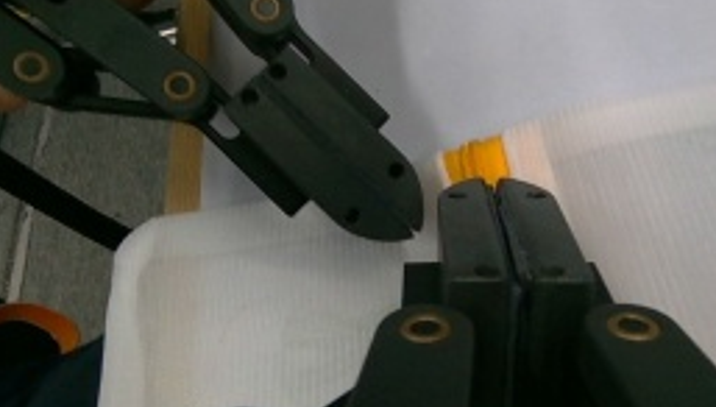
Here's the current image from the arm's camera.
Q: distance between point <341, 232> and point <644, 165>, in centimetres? About 6.6 cm, straight-line.
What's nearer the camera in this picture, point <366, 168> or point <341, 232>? Closer: point <366, 168>
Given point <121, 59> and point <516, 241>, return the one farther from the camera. Point <121, 59> lies farther out.
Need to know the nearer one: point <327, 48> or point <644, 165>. Point <644, 165> sits closer.
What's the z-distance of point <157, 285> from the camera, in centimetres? Depth: 14.0 cm.
